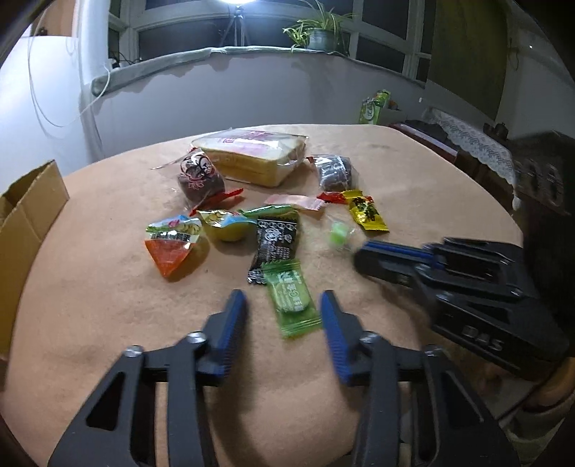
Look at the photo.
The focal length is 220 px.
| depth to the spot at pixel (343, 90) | 29.3 inches. |
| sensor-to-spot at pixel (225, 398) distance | 3.3 inches. |
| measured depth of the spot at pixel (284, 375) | 3.7 inches. |
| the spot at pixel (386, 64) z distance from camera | 52.1 inches. |
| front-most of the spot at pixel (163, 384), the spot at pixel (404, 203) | The spot at pixel (163, 384). |
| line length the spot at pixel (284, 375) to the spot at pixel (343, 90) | 38.6 inches. |
